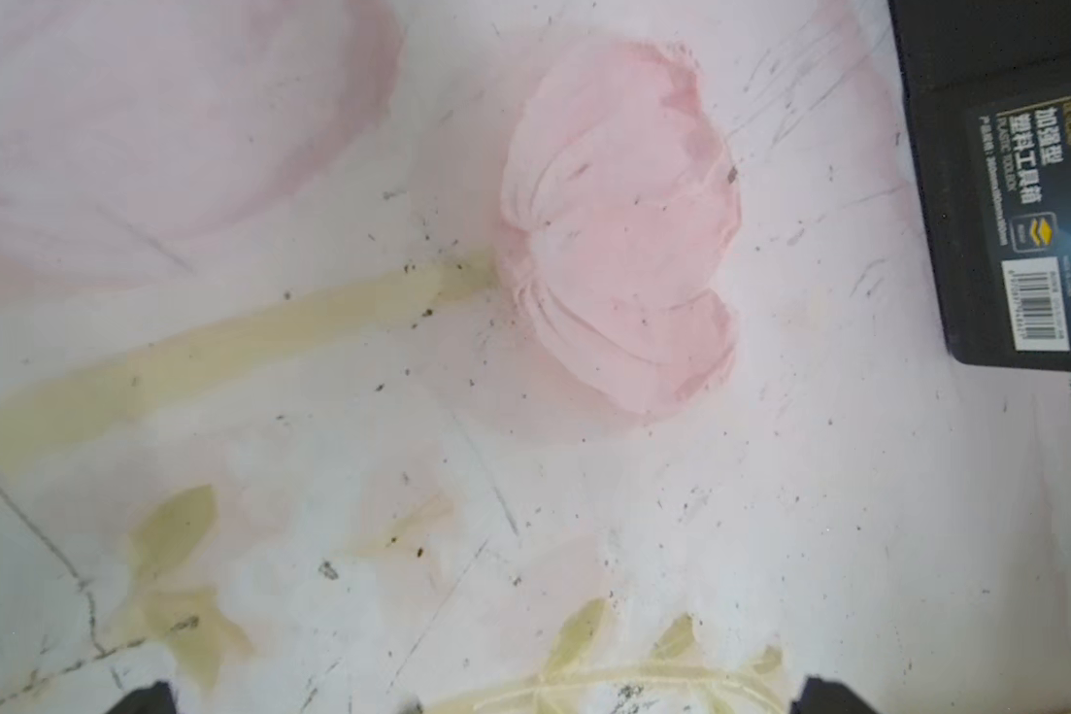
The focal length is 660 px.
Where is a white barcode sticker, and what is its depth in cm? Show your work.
Location: (1034, 283)
Edge pixels: (1030, 259), (1043, 351)
Size in pixels = sqrt((1043 - 1030)**2 + (351 - 259)**2) = 93 px
Actual size ~ 4.1 cm
Depth = focal length * actual size / size in pixels = 660 * 4.1 / 93 = 29.1 cm
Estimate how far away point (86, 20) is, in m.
0.118
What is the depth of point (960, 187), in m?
0.292
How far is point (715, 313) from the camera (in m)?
0.223
